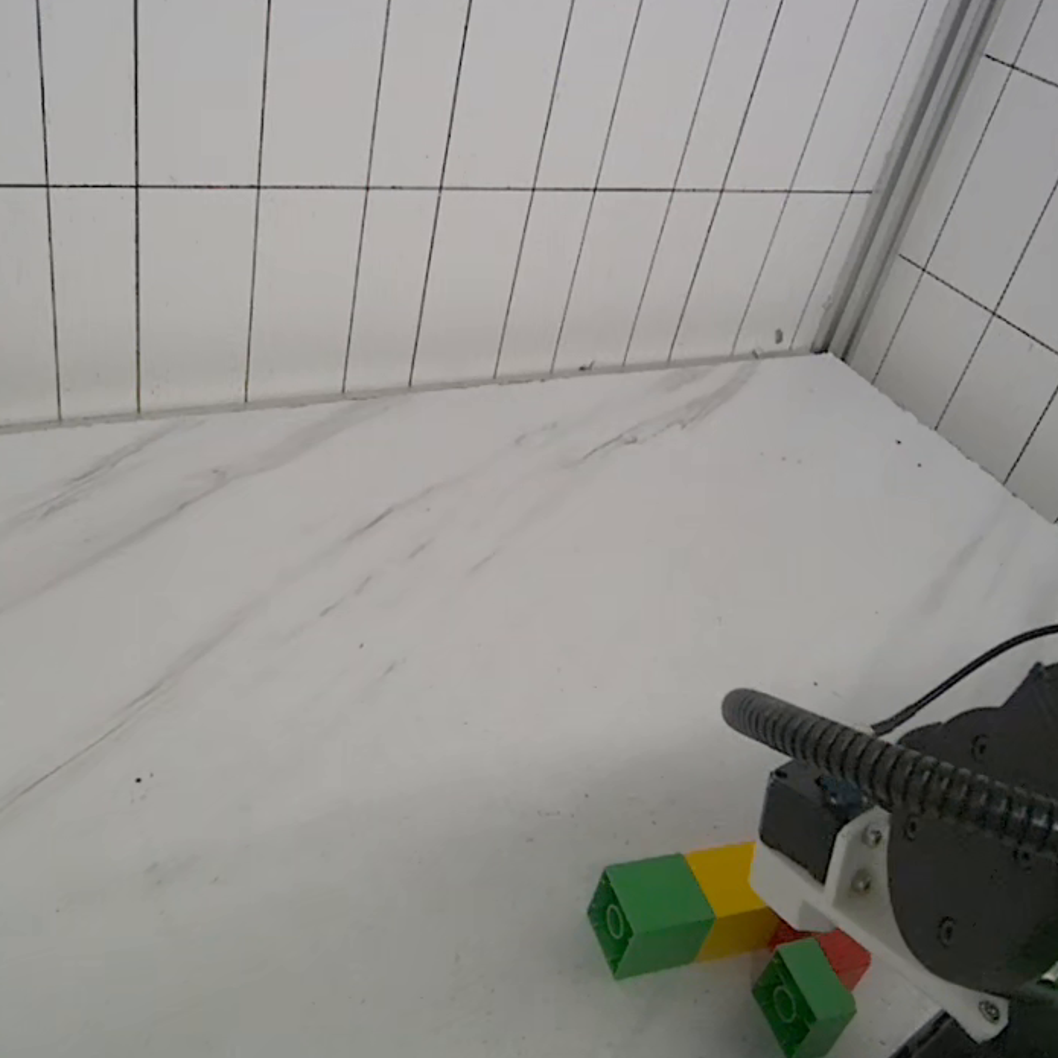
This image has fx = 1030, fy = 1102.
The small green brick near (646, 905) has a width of 2 inches.
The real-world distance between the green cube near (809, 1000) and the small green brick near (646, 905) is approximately 3 inches.
